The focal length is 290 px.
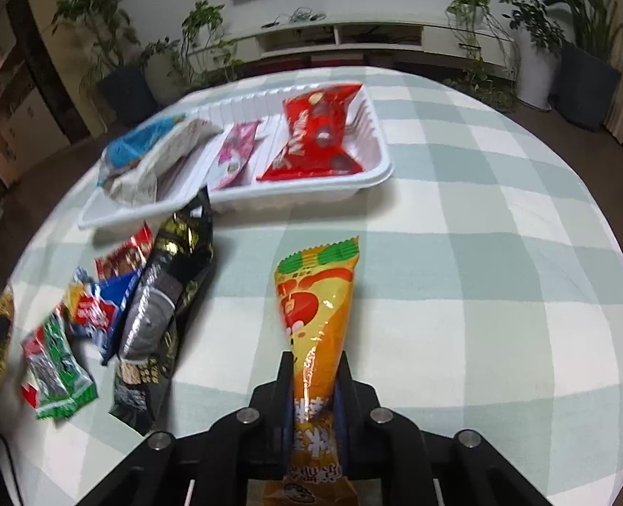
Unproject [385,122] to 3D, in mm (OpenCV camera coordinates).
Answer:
(75, -136, 273)

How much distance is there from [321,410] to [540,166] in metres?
0.28

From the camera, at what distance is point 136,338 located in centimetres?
12.4

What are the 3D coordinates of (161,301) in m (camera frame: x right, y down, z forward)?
(-0.080, 0.024, 0.138)

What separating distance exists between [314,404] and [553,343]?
5.41 inches

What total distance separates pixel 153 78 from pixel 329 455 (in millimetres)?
2429

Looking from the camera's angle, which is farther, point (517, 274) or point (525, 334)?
point (517, 274)

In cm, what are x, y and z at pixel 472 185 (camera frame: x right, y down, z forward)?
(12.3, -5.5, 19.7)

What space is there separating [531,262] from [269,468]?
0.18 m

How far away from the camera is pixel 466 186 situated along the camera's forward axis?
19.8cm

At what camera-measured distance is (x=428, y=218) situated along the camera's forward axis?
0.18m

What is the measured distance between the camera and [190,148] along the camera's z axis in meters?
0.28

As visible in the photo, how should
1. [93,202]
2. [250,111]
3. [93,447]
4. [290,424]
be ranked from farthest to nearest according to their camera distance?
[250,111]
[93,202]
[93,447]
[290,424]

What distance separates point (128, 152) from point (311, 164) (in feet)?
0.57

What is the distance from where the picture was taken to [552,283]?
0.14 meters

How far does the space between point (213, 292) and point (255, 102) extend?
24.8cm

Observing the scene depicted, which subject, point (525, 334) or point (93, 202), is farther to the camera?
point (93, 202)

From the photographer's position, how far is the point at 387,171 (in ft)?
0.57

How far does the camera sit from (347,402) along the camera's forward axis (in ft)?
0.23

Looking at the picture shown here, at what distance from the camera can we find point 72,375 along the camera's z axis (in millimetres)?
137

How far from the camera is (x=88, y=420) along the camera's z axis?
12.4 centimetres

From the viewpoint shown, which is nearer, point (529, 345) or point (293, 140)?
point (529, 345)

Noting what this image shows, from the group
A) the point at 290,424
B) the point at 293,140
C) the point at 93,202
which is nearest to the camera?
the point at 290,424
